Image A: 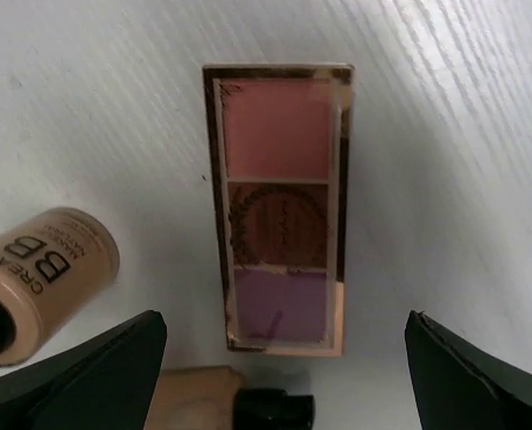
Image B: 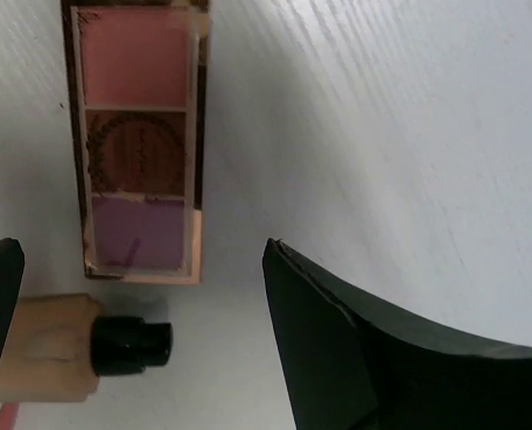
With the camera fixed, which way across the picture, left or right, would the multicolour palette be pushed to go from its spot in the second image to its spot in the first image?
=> Right
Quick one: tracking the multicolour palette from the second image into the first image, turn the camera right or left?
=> Right
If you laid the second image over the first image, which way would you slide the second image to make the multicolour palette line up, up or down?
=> Down
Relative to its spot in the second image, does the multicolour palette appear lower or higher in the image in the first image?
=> Lower
